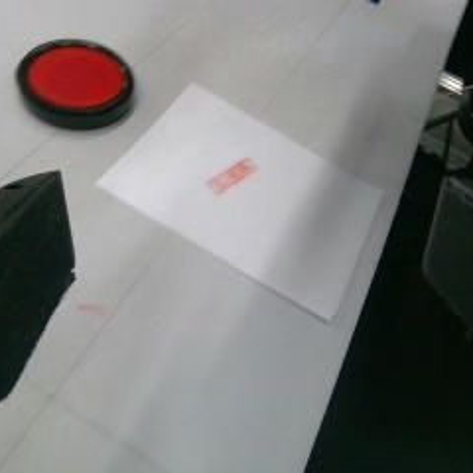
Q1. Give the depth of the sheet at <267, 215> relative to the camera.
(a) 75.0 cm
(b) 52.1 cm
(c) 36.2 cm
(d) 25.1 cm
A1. (d)

